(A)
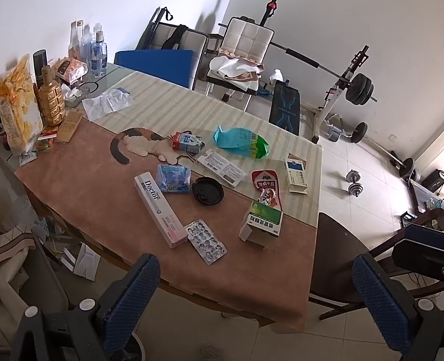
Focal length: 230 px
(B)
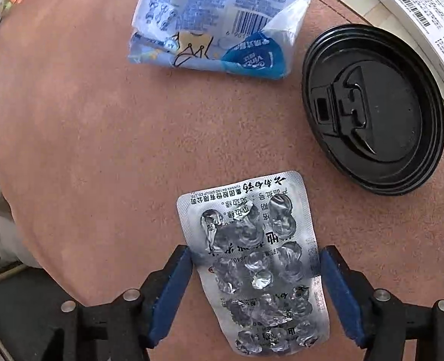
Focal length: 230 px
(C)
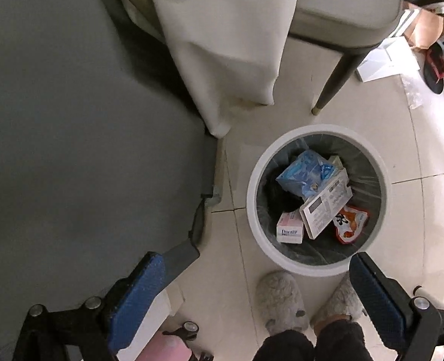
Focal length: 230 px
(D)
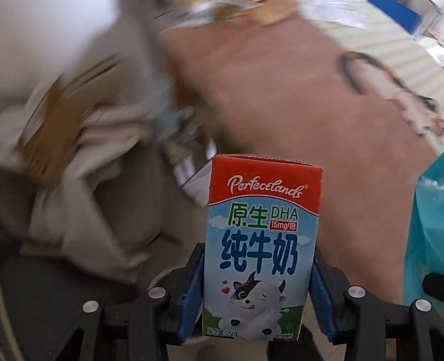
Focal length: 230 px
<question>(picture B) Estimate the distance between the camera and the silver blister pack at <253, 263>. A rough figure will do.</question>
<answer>approx. 11 cm</answer>
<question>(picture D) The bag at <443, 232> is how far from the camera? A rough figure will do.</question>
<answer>approx. 10 cm</answer>
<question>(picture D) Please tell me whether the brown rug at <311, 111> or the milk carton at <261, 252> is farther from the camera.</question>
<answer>the brown rug</answer>
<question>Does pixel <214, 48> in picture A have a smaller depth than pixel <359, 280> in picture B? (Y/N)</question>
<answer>N</answer>
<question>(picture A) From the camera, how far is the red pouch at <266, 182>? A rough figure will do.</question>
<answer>approx. 72 cm</answer>
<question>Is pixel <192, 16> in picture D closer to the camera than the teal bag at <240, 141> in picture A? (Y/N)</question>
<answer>Y</answer>
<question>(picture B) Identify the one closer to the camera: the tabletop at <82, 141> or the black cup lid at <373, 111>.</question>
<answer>the black cup lid</answer>
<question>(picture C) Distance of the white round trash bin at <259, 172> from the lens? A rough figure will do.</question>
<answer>approx. 35 cm</answer>
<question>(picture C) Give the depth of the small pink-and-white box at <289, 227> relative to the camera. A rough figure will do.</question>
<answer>approx. 38 cm</answer>
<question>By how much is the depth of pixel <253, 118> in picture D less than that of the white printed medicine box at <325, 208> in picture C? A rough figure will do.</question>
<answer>7 cm</answer>
